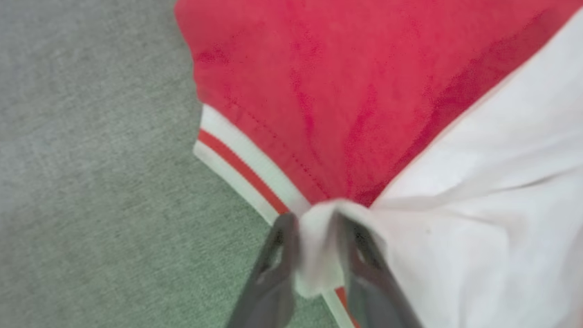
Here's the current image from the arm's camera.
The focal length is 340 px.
<question>Guess how far pixel (15,117) is from the lens.
A. 13.8 cm
B. 116.7 cm
C. 28.1 cm
D. 57.3 cm</question>
<answer>A</answer>
<question>the depth at the garment at (308,70)?
A. 26.2 cm
B. 56.7 cm
C. 122.6 cm
D. 12.1 cm</question>
<answer>D</answer>
<question>I'd like the distance from the camera to pixel (463,282).
A. 42.3 cm
B. 21.7 cm
C. 11.2 cm</question>
<answer>C</answer>
<question>what is distance of pixel (220,303) to the camera
A. 27.0 cm
B. 12.4 cm</question>
<answer>B</answer>
<question>Where along the depth axis is pixel (138,74), counting from the camera?
A. 13.3 cm
B. 8.6 cm</question>
<answer>A</answer>
